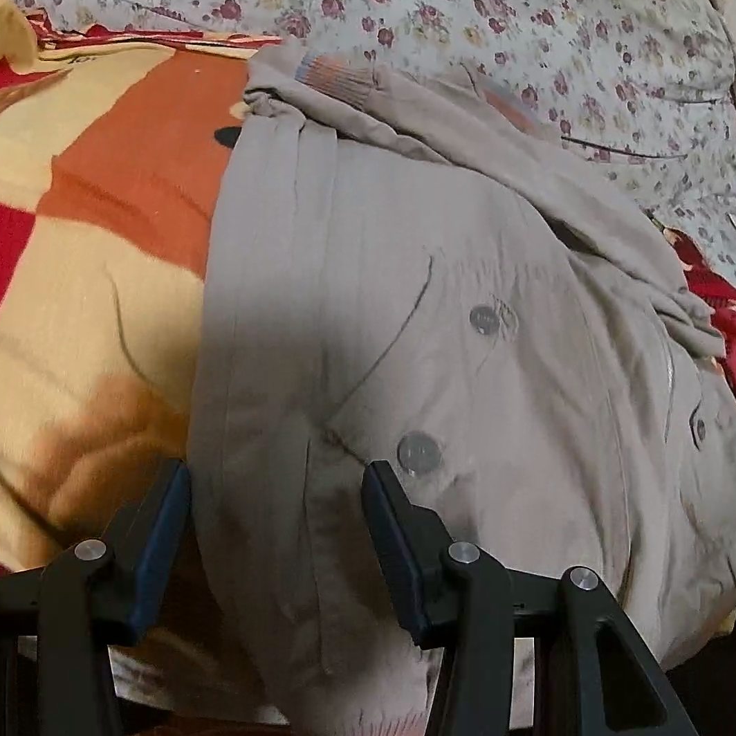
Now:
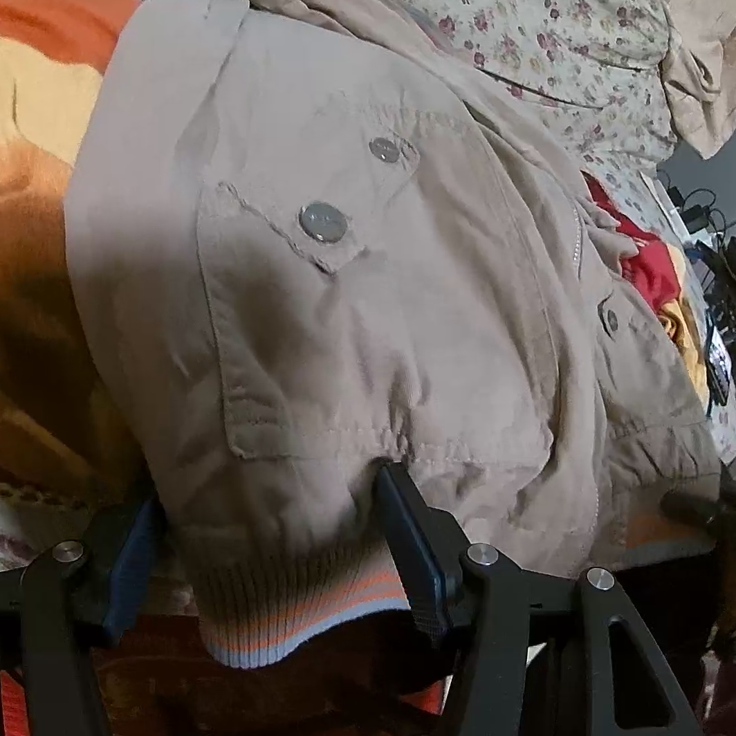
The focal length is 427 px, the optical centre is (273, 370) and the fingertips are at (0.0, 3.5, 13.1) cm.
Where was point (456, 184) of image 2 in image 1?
[551, 354]
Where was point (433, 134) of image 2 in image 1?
[531, 293]
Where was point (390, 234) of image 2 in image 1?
[482, 435]
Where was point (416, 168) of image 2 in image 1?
[515, 336]
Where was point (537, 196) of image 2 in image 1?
[632, 349]
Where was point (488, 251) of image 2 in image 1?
[579, 431]
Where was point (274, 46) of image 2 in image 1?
[369, 203]
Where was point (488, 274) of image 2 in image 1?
[577, 456]
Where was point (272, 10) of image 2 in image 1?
[360, 138]
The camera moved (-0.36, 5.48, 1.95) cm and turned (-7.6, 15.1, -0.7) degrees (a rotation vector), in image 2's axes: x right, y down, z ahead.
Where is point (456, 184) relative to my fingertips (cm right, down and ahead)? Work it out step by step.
Same point in image 1: (551, 354)
Lens distortion: too large to triangulate
Depth by eye ≈ 16.4 cm
Right of the camera ≈ 8.1 cm
Down from the camera ≈ -8.3 cm
From the fingertips = (right, down, depth) - fingertips = (8.1, -8.3, 16.4) - (0.0, 3.5, 13.1) = (8.1, -11.8, 3.3) cm
Between the fingers? no
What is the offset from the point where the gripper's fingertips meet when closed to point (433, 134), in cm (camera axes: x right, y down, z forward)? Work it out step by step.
Same point in image 1: (531, 293)
Lens distortion: too large to triangulate
Depth by eye ≈ 17.4 cm
Right of the camera ≈ 7.7 cm
Down from the camera ≈ -11.5 cm
From the fingertips = (right, down, depth) - fingertips = (7.7, -11.5, 17.4) - (0.0, 3.5, 13.1) = (7.7, -15.0, 4.3) cm
Between the fingers? no
